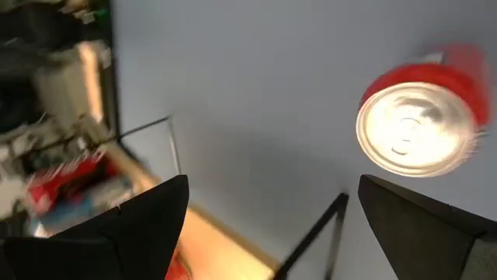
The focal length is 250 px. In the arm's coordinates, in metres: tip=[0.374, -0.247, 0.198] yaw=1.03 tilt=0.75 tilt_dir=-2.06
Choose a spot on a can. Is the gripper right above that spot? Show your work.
Can: pixel (423, 117)
Going straight down, the gripper lands at: (363, 129)
Offset right in the image ≈ 0.033 m
Offset up in the image ≈ 0.015 m
Image right, in the arm's axes = (cos(yaw), sin(yaw)) = (cos(1.03), sin(1.03)) = (0.515, 0.857)
Image up, in the arm's axes = (-sin(yaw), cos(yaw)) = (-0.857, 0.515)
Move = offset right × image right + offset up × image up = 0.033 × (0.515, 0.857) + 0.015 × (-0.857, 0.515) = (0.004, 0.036) m
Goal = tip + move = (0.374, -0.247) + (0.004, 0.036) = (0.378, -0.211) m
Length of the move = √(0.004² + 0.036²) = 0.036 m
Lined up (within 0.02 m)? 0.036 ≥ 0.02, so no
